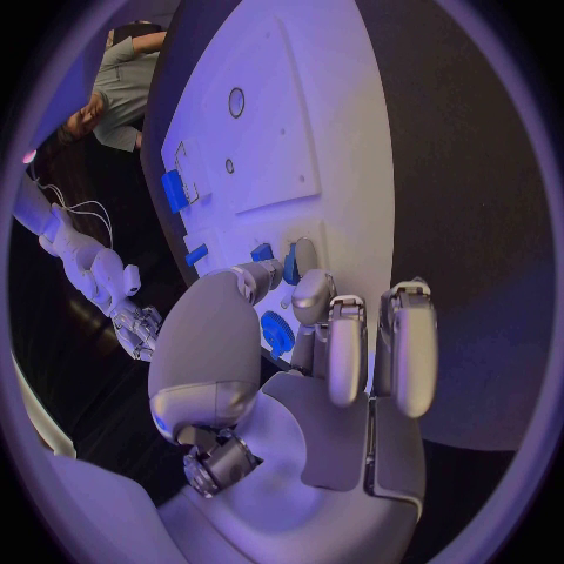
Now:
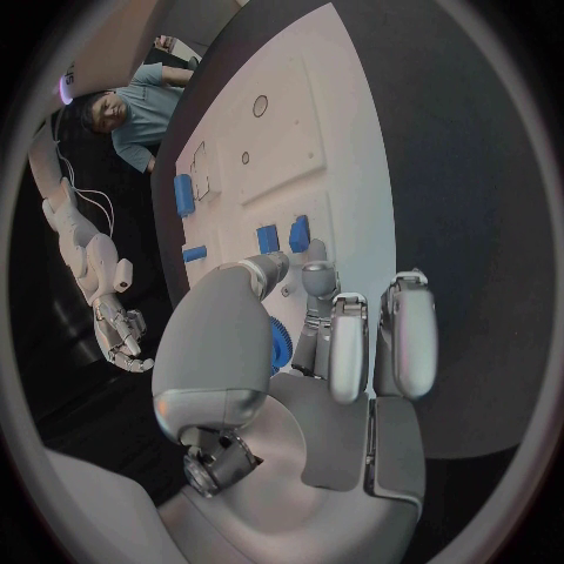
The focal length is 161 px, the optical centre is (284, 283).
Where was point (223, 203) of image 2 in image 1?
[216, 206]
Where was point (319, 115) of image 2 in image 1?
[311, 121]
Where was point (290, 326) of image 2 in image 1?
[291, 321]
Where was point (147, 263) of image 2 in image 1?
[153, 239]
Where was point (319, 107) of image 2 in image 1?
[311, 109]
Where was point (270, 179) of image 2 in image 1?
[259, 196]
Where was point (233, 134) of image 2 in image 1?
[212, 134]
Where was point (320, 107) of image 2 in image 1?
[312, 109]
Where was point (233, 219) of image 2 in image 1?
[228, 223]
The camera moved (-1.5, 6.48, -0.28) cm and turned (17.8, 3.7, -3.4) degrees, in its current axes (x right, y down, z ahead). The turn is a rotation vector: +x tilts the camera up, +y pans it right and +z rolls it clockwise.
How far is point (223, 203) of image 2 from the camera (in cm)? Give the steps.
Same point in image 1: (216, 206)
Lens distortion: too large to triangulate
Depth by eye ≈ 20.9 cm
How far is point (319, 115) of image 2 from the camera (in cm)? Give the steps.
Same point in image 1: (311, 121)
Lens distortion: too large to triangulate
Depth by eye ≈ 11.1 cm
